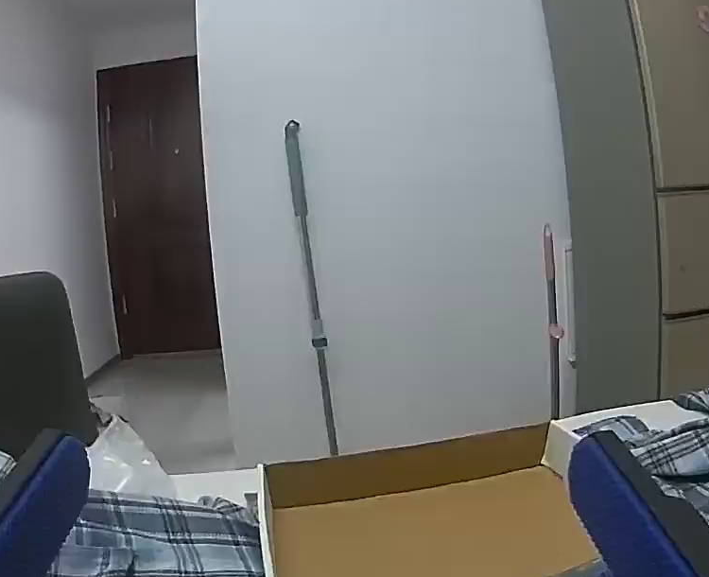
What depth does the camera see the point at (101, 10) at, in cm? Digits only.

338.6

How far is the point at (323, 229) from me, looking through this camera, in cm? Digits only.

146.0

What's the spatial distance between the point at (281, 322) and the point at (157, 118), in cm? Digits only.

300.6

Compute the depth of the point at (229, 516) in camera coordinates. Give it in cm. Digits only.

37.7

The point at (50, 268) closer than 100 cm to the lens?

no

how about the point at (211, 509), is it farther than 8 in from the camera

yes

